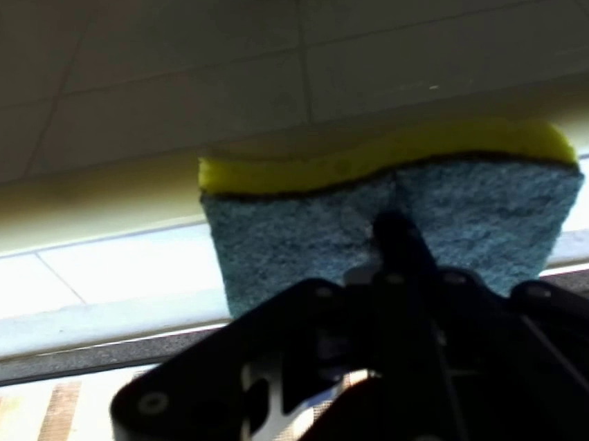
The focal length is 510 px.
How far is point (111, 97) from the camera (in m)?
0.213
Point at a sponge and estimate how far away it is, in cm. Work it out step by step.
Position in the image: (479, 175)
Endpoints: (211, 230), (574, 199)
Apparent size = √((574 - 211)² + (230 - 199)²) = 364 px
True size ≈ 11.5 cm
Depth = focal length · true size / apparent size = 510 · 11.5 / 364 = 16.1 cm
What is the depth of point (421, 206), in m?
0.160
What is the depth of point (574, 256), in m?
0.291
